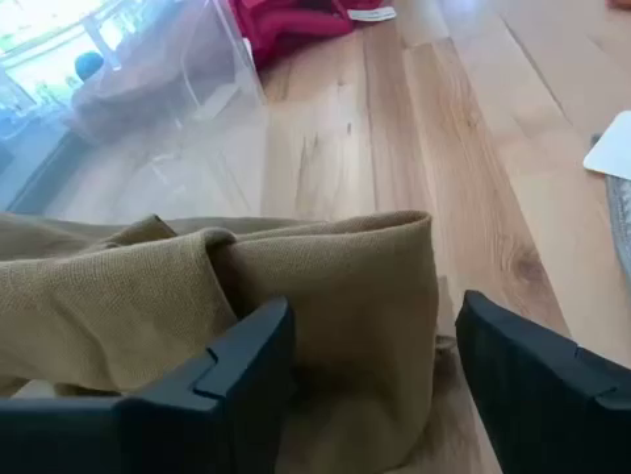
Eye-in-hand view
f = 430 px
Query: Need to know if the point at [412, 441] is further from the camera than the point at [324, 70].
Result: No
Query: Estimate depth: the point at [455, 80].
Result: 30.2 centimeters
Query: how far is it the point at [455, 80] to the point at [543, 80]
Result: 5.9 centimeters
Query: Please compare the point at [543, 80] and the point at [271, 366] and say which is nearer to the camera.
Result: The point at [271, 366]
